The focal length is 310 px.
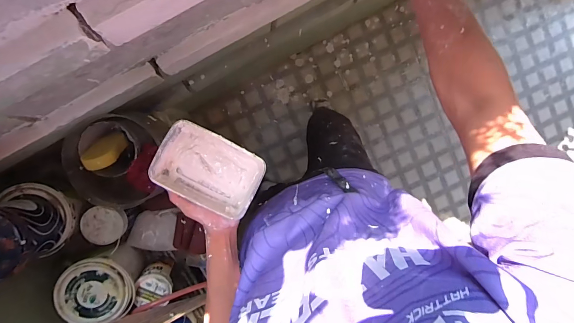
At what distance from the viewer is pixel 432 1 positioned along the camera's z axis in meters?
0.387

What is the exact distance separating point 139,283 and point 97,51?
625 mm

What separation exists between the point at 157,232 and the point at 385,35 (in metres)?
1.351

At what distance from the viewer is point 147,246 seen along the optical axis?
2.894ft

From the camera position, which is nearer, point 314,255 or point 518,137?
point 518,137

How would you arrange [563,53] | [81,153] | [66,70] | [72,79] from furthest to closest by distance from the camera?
[563,53] → [81,153] → [72,79] → [66,70]

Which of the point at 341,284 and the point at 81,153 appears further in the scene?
the point at 81,153

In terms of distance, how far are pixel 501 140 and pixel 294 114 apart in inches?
48.57

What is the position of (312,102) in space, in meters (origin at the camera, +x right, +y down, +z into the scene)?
(0.125, -0.293, 1.525)

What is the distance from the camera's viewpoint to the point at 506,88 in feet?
1.172

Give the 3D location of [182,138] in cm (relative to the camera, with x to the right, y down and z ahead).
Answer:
(-18.2, -4.0, 53.5)

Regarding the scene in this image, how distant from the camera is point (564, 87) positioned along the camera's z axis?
65.33 inches

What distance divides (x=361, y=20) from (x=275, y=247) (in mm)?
1370

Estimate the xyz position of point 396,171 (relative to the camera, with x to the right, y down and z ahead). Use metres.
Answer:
(0.572, 0.053, 1.601)

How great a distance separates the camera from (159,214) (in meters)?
0.903

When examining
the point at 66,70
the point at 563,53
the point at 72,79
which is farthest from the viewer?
the point at 563,53

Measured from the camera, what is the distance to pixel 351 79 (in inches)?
61.13

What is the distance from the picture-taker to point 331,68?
1.526m

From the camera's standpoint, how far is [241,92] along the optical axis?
1.498 metres

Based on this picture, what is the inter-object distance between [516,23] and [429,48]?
5.461ft

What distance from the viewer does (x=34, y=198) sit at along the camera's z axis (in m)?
0.735

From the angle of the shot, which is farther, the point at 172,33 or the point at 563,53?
the point at 563,53

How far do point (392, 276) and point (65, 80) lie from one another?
66.2 cm
